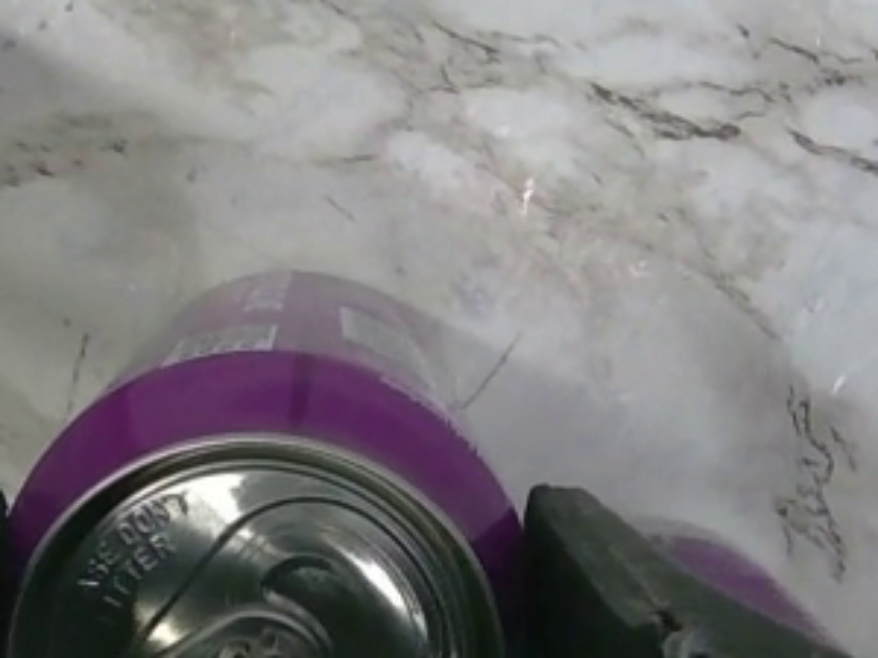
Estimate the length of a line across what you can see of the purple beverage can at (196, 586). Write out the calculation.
Physical size ≈ 5.4 cm
Endpoints: (21, 586), (519, 586)
Size in the image = 519 - 21 = 498 px
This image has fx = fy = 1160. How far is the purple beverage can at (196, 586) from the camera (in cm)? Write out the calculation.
Depth = focal length × physical size / size in the image = 1160 × 5.4 / 498 = 12.6 cm
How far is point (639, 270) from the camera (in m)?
0.230
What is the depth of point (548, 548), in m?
0.129
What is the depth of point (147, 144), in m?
0.226
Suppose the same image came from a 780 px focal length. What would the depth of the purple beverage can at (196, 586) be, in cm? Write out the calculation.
Depth = focal length × physical size / size in the image = 780 × 5.4 / 498 = 8.5 cm
